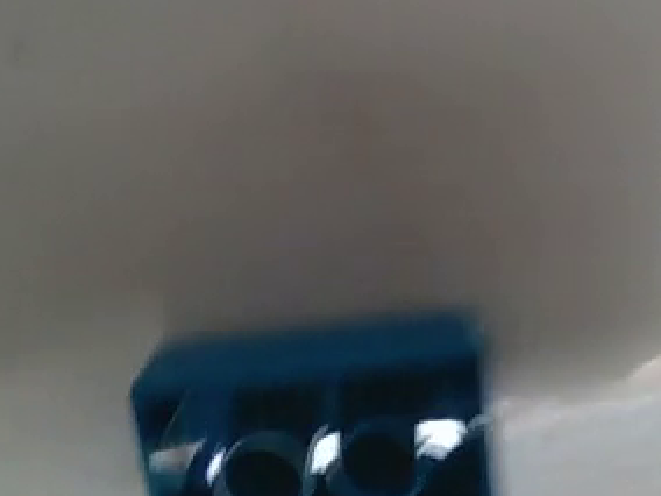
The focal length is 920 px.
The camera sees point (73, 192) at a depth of 142 millimeters.
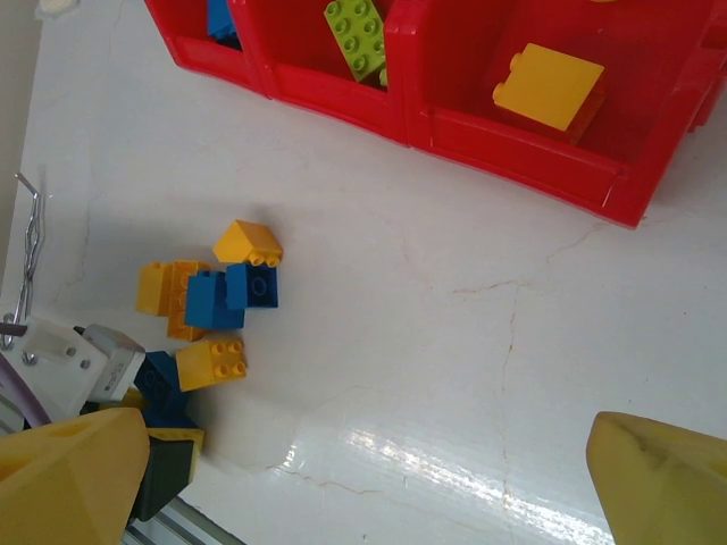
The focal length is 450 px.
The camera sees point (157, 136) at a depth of 428 millimeters.
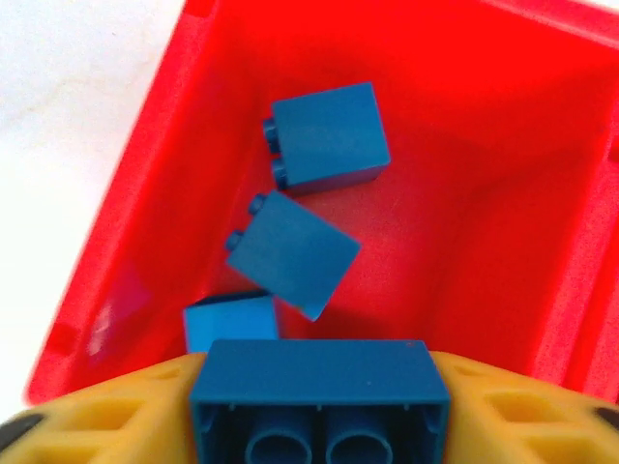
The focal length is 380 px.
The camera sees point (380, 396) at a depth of 67 millimeters.
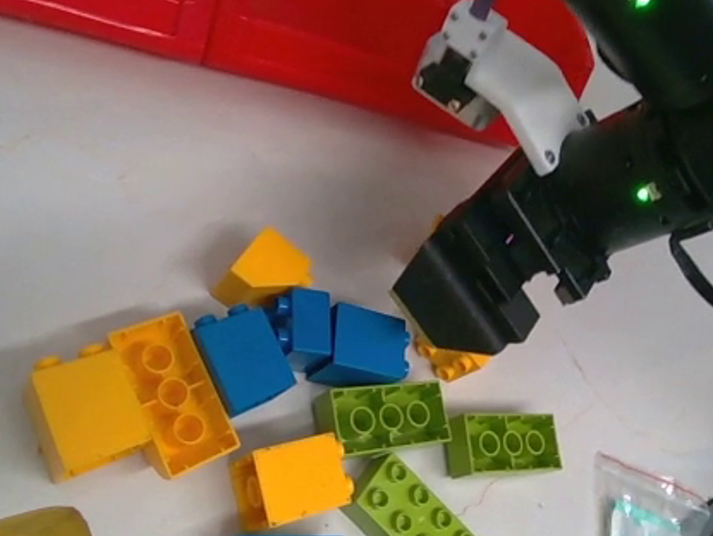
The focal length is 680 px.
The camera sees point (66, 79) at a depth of 337 millimeters.
